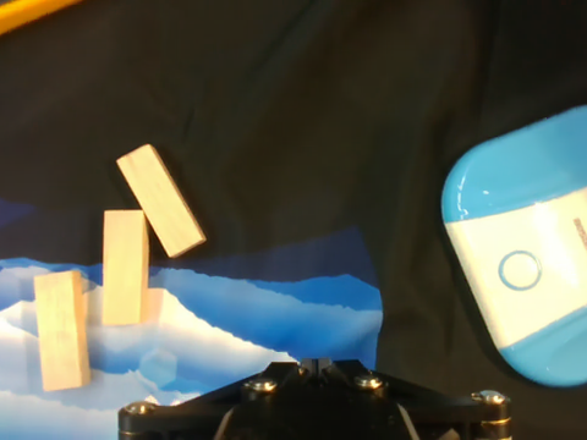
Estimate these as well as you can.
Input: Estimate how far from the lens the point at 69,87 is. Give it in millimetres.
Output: 385 mm
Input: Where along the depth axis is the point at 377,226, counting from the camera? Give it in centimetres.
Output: 36.8 cm
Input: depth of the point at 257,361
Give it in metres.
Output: 0.366 m
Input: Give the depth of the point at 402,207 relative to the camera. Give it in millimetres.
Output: 368 mm
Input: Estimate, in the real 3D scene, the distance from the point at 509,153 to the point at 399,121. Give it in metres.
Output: 0.075 m
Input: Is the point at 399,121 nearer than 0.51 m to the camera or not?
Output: Yep
